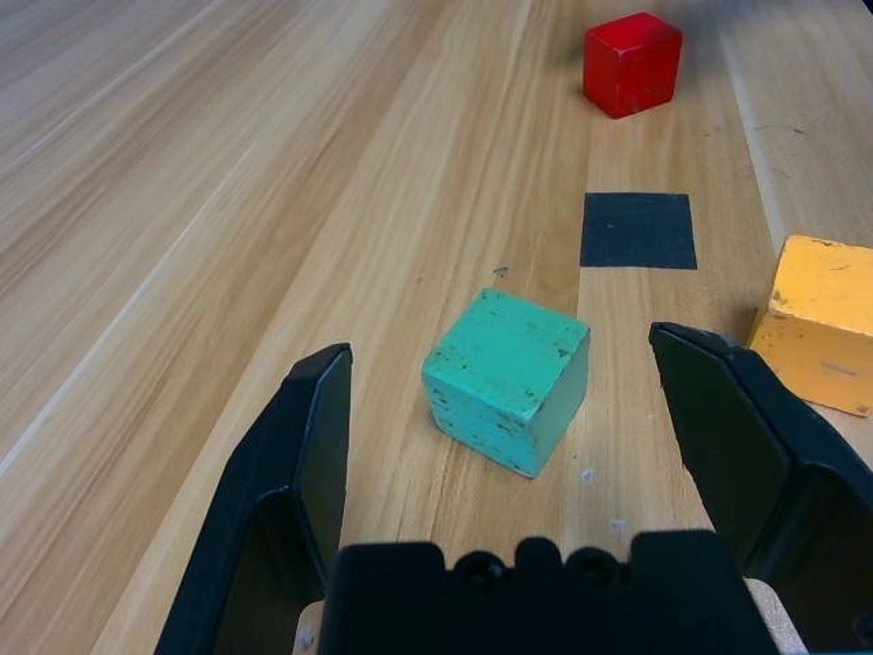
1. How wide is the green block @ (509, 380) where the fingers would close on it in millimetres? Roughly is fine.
56 mm
